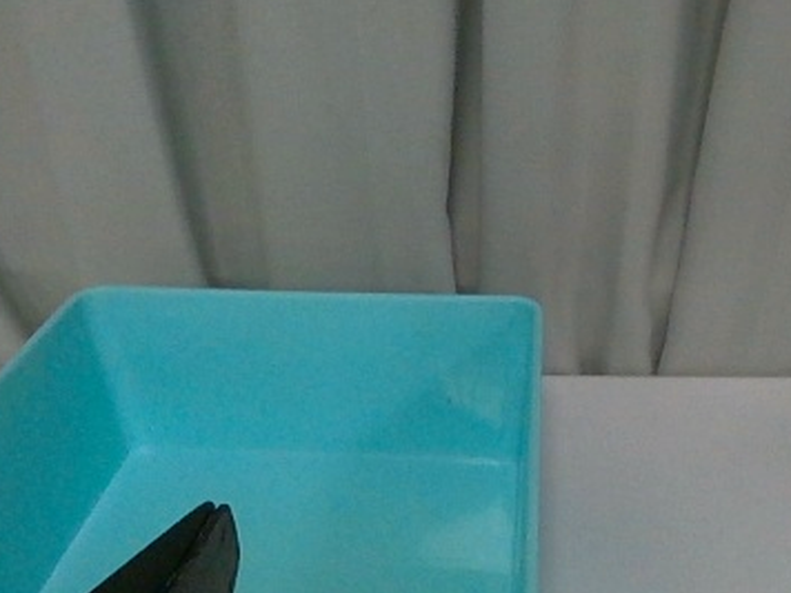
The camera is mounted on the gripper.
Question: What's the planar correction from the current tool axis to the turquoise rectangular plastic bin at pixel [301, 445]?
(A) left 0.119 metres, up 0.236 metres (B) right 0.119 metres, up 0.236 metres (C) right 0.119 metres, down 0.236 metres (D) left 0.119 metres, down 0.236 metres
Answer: D

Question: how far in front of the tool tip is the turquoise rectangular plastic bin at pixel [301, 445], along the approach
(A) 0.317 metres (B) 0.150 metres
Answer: A

